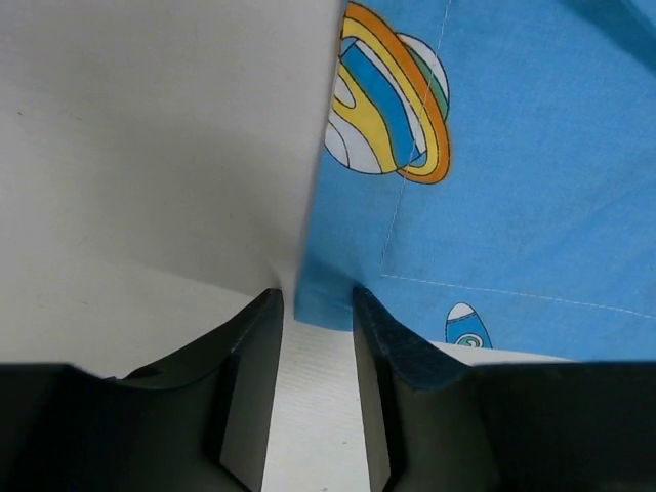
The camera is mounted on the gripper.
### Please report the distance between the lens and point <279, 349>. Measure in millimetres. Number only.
139

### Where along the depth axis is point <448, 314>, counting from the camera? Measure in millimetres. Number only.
152

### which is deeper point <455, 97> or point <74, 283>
point <74, 283>

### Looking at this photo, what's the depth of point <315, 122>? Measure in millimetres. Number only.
116

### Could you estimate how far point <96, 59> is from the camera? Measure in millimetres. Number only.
108

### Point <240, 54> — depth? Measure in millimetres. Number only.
107

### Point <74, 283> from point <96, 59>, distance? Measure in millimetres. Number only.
82

